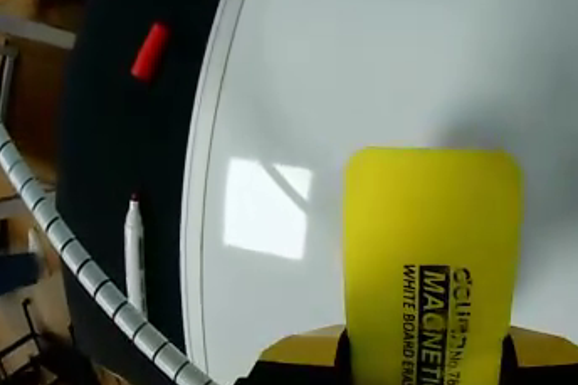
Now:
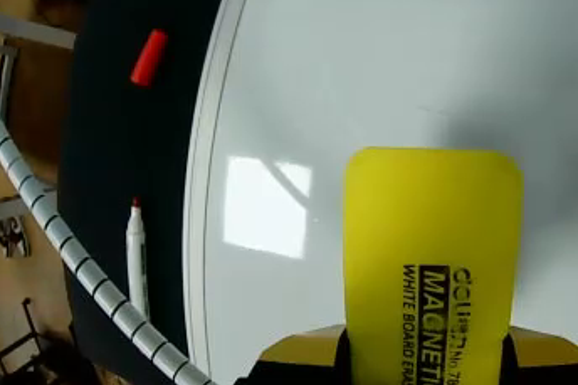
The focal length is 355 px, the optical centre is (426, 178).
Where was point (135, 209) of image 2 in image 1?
[133, 203]
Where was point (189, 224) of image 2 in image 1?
[187, 223]
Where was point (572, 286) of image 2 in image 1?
[572, 285]
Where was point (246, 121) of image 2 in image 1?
[245, 119]
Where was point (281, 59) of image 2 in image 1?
[280, 57]
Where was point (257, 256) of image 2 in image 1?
[256, 255]
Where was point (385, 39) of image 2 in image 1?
[385, 37]
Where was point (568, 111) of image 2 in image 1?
[568, 109]
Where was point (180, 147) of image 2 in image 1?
[179, 145]
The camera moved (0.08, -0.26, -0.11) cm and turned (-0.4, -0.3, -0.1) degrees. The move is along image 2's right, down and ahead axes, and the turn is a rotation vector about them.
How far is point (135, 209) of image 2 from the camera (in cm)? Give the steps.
Same point in image 1: (133, 203)
Lens distortion: too large to triangulate
Depth ≈ 18.1 cm
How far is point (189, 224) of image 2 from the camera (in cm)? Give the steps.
Same point in image 1: (187, 223)
Lens distortion: too large to triangulate
Depth ≈ 18.8 cm
